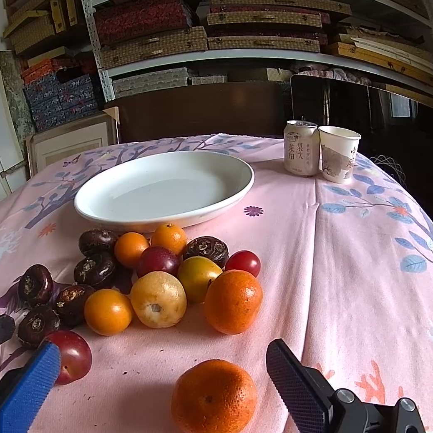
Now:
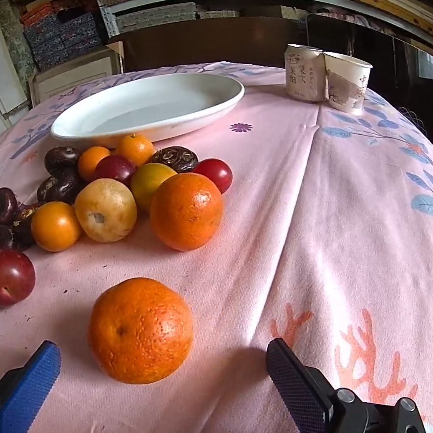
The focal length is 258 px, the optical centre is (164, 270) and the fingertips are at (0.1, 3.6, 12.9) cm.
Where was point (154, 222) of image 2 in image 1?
[209, 313]
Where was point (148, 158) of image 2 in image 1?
[184, 247]
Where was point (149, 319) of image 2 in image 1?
[232, 386]
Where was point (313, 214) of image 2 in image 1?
[325, 292]
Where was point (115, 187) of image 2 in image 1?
[171, 281]
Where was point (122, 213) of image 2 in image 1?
[178, 304]
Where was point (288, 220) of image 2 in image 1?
[307, 299]
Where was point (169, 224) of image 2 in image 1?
[226, 316]
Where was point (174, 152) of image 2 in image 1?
[208, 243]
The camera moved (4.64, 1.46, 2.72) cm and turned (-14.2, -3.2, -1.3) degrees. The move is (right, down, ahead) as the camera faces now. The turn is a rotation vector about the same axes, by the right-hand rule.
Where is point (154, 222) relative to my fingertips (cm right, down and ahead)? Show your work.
Same point in image 1: (209, 313)
Lens distortion: small
With the camera's turn undone = (209, 313) rotated by (14.2, 3.2, 1.3) degrees = (223, 250)
Parallax in x = 223 - 154 = 69 px
Pixels from centre = 223 - 164 = 59 px
Depth = (focal length * move right - pixels from centre * move ahead) / parallax = (258 * 4.64 - 59 * 2.72) / 69 = (1197.12 - 160.48) / 69 = 1036.64 / 69 = 15.0 cm
Right of the camera = (x - centre x) * depth / focal length = (154 - 164) * 15.0 / 258 = -0.6 cm
Down from the camera = (y - centre y) * depth / focal length = (222 - 270) * 15.0 / 258 = -2.8 cm
Offset = (right, down, depth) - fingertips = (-0.6, -2.8, 15.0) - (0.1, 3.6, 12.9) = (-0.7, -6.4, 2.1) cm
If I closed now, would that point be between the fingertips? no
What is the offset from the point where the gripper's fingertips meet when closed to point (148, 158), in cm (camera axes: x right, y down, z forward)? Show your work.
Same point in image 1: (184, 247)
Lens distortion: small
With the camera's turn undone = (184, 247) rotated by (14.2, 3.2, 1.3) degrees = (201, 180)
Parallax in x = 201 - 148 = 53 px
Pixels from centre = 201 - 164 = 37 px
Depth = (focal length * move right - pixels from centre * move ahead) / parallax = (258 * 4.64 - 37 * 2.72) / 53 = (1197.12 - 100.64) / 53 = 1096.48 / 53 = 20.7 cm
Right of the camera: about -1.4 cm
Down from the camera: about -9.7 cm
Offset = (right, down, depth) - fingertips = (-1.4, -9.7, 20.7) - (0.1, 3.6, 12.9) = (-1.5, -13.3, 7.8) cm
If I closed now, would that point be between the fingertips? no
